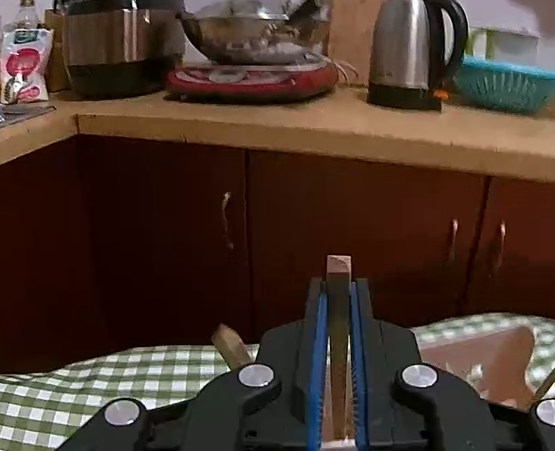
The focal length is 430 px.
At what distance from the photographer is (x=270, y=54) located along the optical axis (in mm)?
790

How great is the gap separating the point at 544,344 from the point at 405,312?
0.917 feet

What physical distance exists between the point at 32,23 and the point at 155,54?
392 millimetres

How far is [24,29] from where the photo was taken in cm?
86.0

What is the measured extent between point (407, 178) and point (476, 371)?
0.375 m

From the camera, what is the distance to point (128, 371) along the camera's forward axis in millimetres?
431

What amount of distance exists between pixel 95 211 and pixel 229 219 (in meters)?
0.308

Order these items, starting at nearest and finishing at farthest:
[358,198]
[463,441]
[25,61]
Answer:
1. [463,441]
2. [358,198]
3. [25,61]

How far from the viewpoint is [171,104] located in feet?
2.583

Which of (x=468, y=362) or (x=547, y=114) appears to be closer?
(x=468, y=362)

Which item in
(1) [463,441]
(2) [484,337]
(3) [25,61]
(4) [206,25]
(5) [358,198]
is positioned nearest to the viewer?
(1) [463,441]

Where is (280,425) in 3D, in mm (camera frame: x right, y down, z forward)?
(0, 33, 67)

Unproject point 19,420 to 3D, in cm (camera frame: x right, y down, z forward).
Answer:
(-26.1, 19.6, 34.0)

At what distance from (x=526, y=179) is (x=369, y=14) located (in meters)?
0.658

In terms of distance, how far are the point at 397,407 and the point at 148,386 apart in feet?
1.306

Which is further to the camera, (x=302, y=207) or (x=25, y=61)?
(x=25, y=61)

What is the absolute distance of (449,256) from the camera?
628 mm

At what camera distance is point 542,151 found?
527 millimetres

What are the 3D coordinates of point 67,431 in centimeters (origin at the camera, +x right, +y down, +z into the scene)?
(-20.4, 19.6, 33.8)

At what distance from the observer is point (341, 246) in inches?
26.59

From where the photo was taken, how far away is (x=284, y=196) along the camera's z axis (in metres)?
0.669

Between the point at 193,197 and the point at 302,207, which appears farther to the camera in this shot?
the point at 193,197

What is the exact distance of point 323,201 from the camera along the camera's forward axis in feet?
2.140
